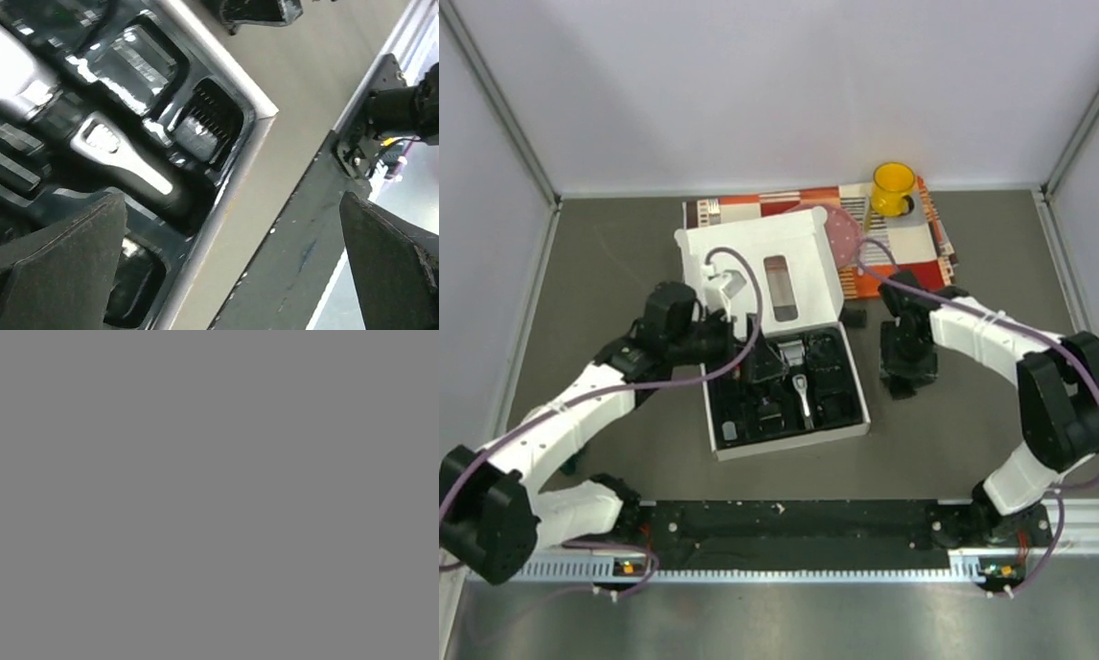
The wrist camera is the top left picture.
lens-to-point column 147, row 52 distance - 24.5 centimeters
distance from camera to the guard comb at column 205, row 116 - 26.9 centimeters
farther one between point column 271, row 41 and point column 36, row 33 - point column 271, row 41
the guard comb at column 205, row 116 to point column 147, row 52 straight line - 5.9 centimeters
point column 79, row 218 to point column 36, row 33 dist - 14.1 centimeters
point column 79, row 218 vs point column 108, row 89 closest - point column 79, row 218
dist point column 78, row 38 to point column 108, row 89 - 3.3 centimeters
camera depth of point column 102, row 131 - 22.1 centimeters
